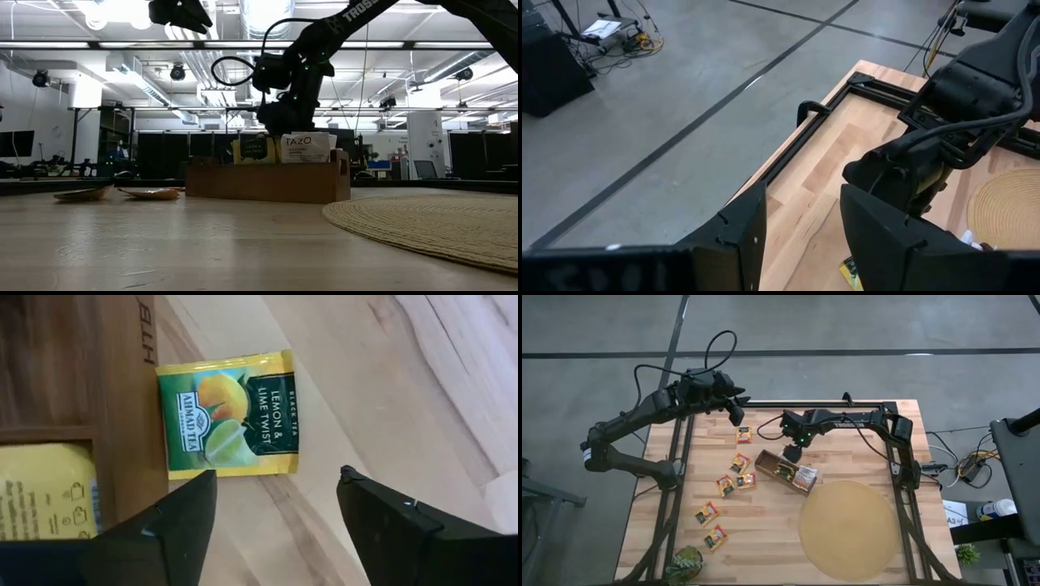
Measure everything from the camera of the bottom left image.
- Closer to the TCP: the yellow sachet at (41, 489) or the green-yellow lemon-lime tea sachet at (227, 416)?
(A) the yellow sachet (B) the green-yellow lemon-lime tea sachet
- (B) the green-yellow lemon-lime tea sachet
